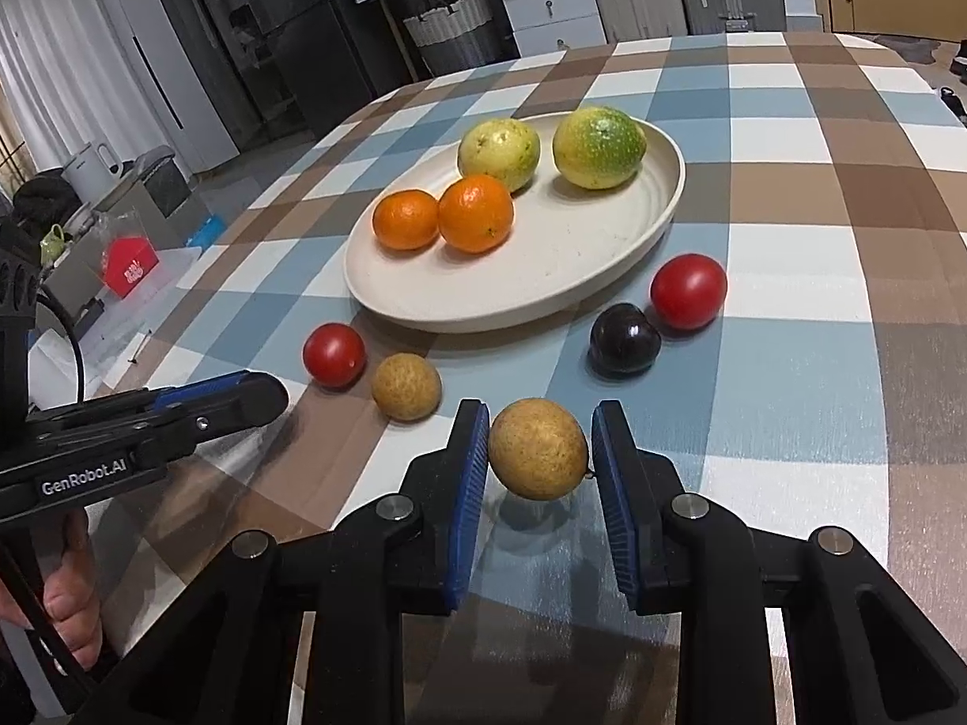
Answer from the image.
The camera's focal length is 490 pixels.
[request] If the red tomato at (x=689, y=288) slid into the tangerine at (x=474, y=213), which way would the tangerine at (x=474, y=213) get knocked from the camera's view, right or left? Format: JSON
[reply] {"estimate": "left"}
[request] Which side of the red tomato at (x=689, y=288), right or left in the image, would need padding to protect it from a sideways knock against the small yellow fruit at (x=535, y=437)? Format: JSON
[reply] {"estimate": "left"}
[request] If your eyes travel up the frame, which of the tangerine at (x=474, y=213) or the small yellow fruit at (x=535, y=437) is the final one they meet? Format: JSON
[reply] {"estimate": "the tangerine"}
